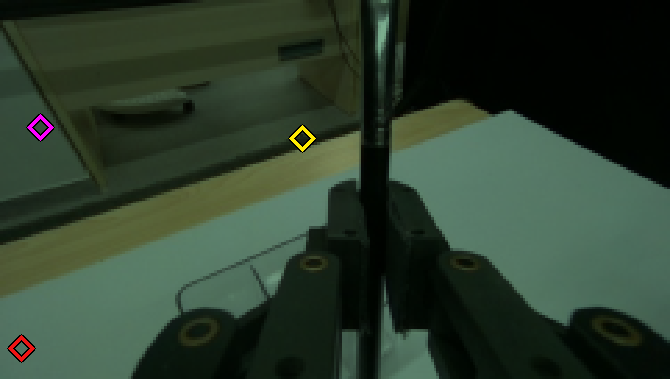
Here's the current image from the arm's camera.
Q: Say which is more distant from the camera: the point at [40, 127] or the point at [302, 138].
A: The point at [302, 138], it's more distant.
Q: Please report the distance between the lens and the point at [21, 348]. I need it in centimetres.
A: I'd estimate 26.0 centimeters.
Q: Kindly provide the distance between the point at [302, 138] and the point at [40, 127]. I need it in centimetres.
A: About 94.5 centimeters apart.
